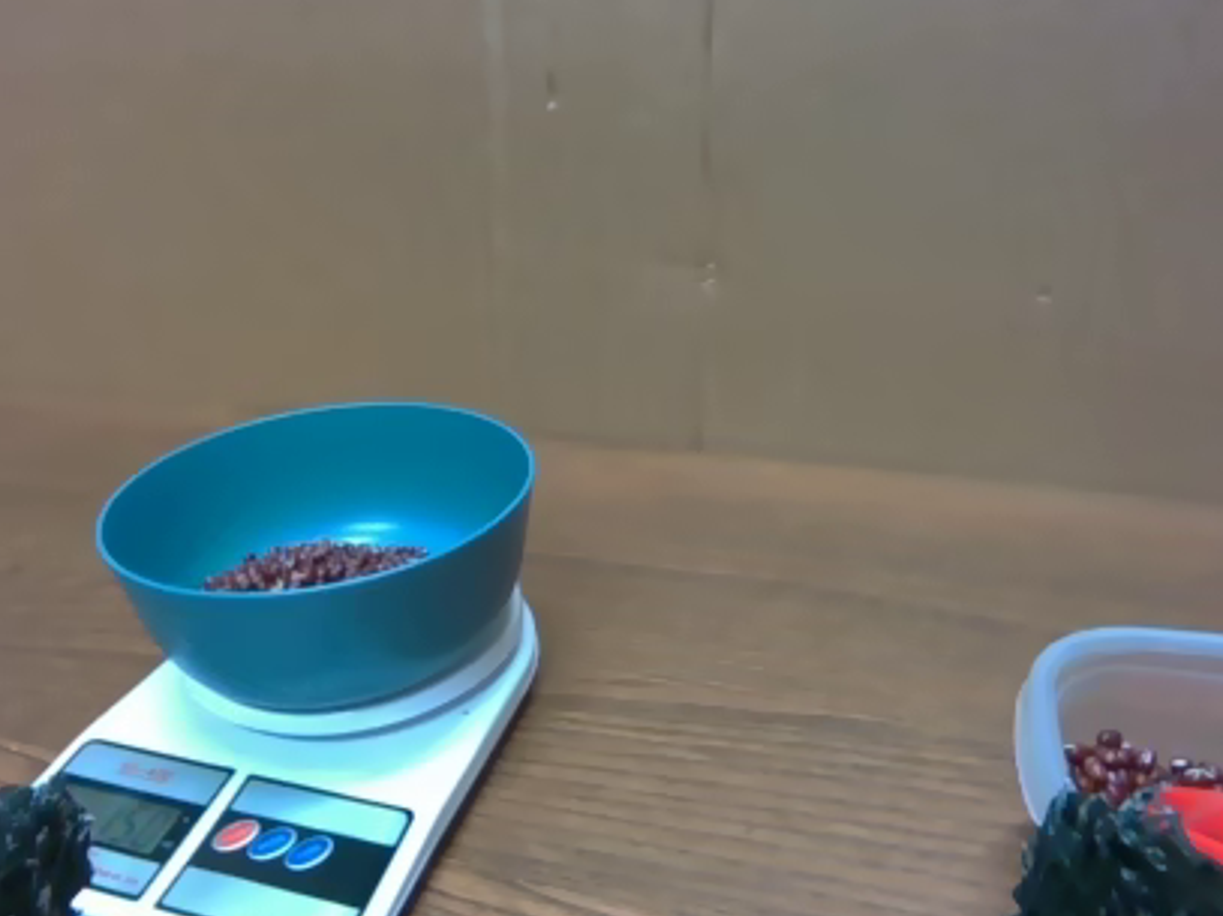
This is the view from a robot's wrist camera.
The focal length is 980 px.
1. vertically in the picture, does the bowl @ (x=353, y=473) go down or up to reach the white scale @ (x=274, y=815)?
down
2. Is the 4 in finger gap wide enough to fit the bowl @ (x=353, y=473)? (Y/N)
N
3. To be centred horizontally in the shot, must the white scale @ (x=274, y=815) move to the right or to the left?
right
